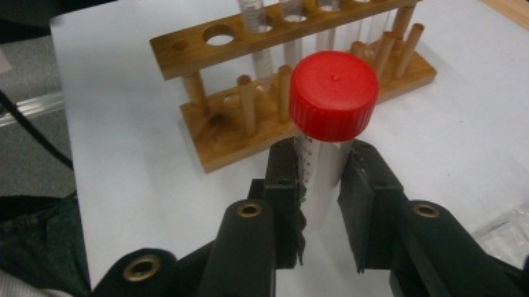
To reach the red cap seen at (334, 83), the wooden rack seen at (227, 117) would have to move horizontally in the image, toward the right.
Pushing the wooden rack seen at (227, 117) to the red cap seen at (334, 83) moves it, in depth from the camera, closer
